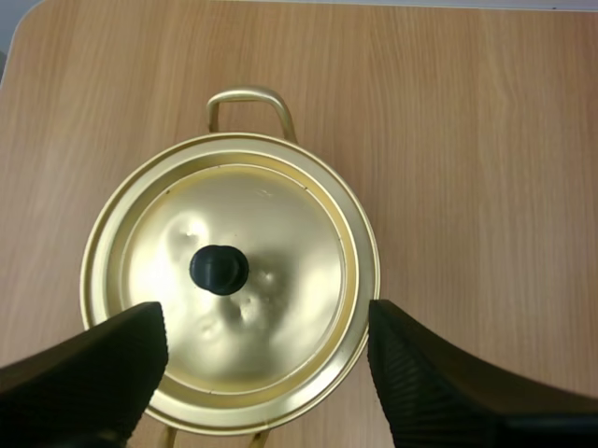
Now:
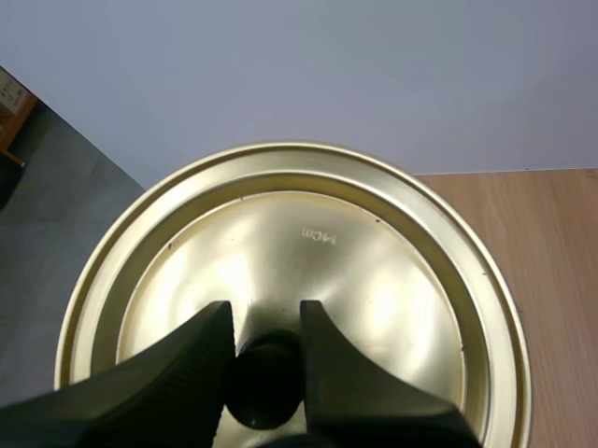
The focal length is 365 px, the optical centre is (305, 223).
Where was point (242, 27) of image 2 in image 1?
out of view
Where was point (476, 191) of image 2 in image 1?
[474, 37]
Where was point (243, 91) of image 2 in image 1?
out of view
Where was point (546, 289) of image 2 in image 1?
[551, 195]
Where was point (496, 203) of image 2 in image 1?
[501, 57]
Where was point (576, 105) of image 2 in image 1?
out of view
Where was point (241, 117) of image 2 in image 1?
out of view
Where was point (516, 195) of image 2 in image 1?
[531, 47]
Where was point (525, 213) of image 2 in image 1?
[540, 77]
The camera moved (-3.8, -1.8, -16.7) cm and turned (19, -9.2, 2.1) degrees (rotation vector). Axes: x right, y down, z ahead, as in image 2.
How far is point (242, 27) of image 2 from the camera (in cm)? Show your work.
In image 1: out of view, so can't triangulate
Estimated depth ≈ 32.8 cm
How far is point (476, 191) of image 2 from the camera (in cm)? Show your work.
In image 1: (474, 37)
Lens distortion: small
Corrected for the turn = (474, 37) rotated by (-19, 9.2, -2.1) degrees = (523, 156)
Shift in x = 523 - 476 = 47 px
Pixels from centre = 523 - 305 = 218 px
Depth = (focal length * move right - pixels from centre * move ahead) / shift = (365 * (-3.8) - 218 * (-16.7)) / 47 = (-1387 - (-3640.6)) / 47 = 2253.6 / 47 = 47.9 cm
